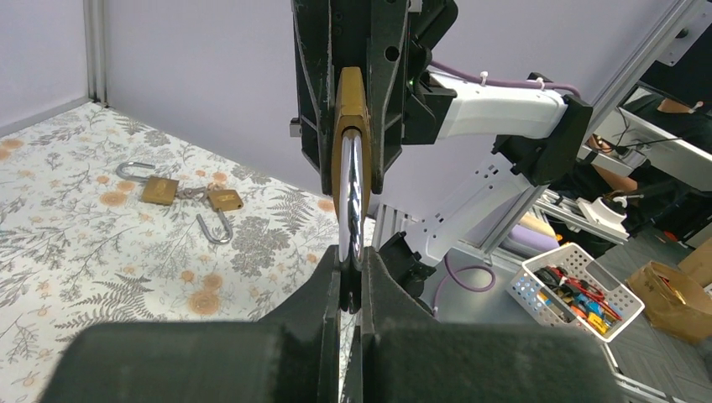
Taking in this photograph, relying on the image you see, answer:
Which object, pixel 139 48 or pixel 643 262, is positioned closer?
pixel 139 48

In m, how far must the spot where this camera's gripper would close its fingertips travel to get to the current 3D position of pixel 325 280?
0.048

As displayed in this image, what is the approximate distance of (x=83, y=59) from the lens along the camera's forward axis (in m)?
0.792

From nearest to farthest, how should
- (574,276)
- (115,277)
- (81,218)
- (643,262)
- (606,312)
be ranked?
(115,277), (81,218), (606,312), (574,276), (643,262)

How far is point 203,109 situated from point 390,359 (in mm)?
923

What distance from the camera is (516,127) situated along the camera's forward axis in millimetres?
420

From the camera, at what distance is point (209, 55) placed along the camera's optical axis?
2.553 ft

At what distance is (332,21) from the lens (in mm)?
214

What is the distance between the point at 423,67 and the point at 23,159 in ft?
2.300

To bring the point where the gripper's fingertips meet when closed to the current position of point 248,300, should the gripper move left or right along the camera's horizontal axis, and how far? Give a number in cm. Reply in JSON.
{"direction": "left", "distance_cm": 17.1}

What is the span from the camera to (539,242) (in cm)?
99.8

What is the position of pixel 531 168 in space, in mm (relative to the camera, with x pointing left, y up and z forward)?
(-230, 49, 476)

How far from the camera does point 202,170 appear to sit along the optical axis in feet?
2.528

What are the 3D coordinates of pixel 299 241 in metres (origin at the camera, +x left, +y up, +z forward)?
(0.115, -0.071, 0.715)

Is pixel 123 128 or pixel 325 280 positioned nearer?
pixel 325 280

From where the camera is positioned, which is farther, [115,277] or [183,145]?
[183,145]

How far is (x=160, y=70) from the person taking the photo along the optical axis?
31.95 inches

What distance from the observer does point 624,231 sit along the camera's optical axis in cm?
127.2

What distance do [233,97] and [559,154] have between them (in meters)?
0.677

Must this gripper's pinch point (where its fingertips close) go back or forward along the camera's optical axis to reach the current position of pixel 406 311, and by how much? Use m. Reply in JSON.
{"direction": "back", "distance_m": 0.069}

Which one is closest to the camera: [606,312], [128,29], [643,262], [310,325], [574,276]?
[310,325]

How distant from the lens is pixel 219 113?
84.6cm

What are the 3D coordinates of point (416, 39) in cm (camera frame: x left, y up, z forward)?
(-4.9, 13.9, 30.2)

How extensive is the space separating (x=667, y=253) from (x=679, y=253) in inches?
10.24

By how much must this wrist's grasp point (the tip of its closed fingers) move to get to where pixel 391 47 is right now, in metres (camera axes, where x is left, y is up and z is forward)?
(-0.021, 0.107, 0.051)

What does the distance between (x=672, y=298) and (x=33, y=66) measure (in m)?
3.461

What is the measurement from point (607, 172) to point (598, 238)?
0.246 metres
